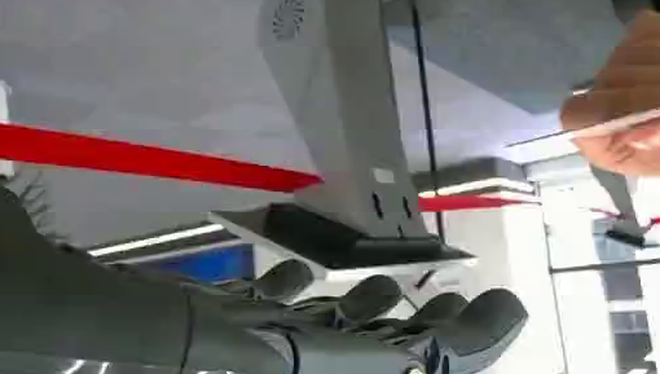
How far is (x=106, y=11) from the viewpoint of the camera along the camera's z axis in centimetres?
208.6

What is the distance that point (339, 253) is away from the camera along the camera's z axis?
0.917 metres

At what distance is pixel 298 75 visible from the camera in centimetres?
114.1

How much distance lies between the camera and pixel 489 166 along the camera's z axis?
5.397 metres

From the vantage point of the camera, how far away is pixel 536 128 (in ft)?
14.699

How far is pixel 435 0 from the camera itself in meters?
2.252

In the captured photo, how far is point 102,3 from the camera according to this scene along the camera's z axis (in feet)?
6.661

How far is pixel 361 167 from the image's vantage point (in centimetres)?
106.0
